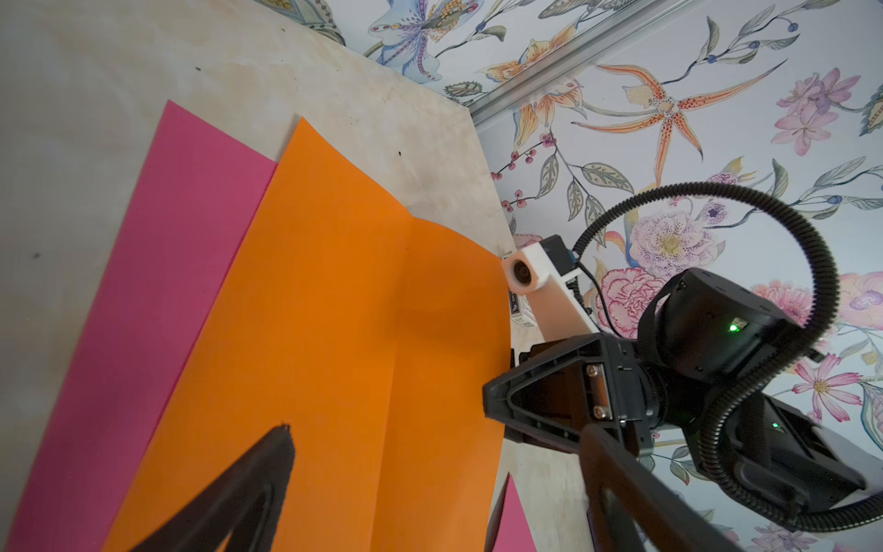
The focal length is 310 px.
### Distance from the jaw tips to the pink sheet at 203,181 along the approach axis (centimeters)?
7cm

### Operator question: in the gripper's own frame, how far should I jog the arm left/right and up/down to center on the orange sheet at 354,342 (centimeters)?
left: 5cm and down: 3cm

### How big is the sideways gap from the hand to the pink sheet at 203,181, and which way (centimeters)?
left: 10cm

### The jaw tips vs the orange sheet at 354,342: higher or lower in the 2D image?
lower

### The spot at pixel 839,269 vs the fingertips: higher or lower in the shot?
higher

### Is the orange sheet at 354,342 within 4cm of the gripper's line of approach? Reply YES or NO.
NO

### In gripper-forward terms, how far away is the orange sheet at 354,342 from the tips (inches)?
3in

